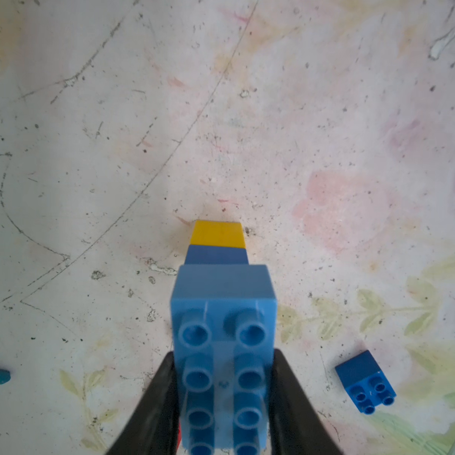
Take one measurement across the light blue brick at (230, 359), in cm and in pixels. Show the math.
True size ≈ 3.0 cm
Opposite edges: (174, 359), (272, 359)
Size in the image = 272 − 174 = 98 px
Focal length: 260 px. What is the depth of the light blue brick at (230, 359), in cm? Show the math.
Depth = focal length × true size ÷ size in the image = 260 × 3.0 ÷ 98 = 8.0 cm
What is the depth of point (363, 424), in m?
0.240
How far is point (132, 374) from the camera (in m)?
0.219
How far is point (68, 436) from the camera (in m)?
0.242
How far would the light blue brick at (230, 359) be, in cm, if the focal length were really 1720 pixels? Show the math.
Depth = focal length × true size ÷ size in the image = 1720 × 3.0 ÷ 98 = 52.7 cm
